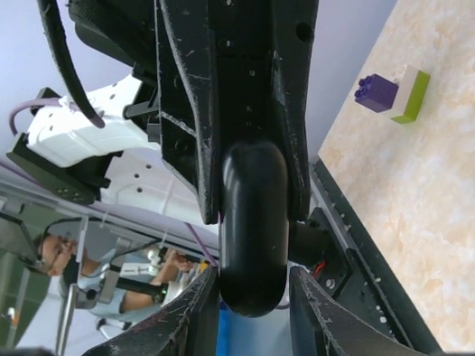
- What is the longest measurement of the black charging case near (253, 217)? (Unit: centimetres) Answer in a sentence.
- The estimated length of the black charging case near (253, 217) is 5.9 centimetres.
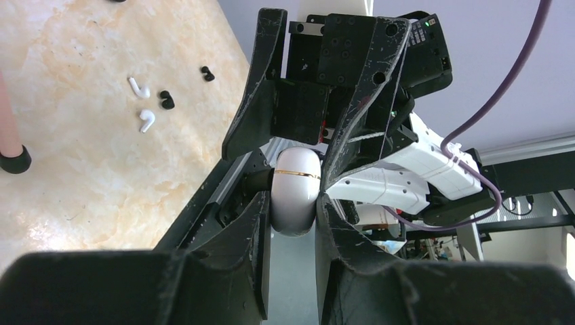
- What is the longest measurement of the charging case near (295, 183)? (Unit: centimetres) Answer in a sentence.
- The estimated length of the charging case near (295, 183) is 4.1 centimetres.
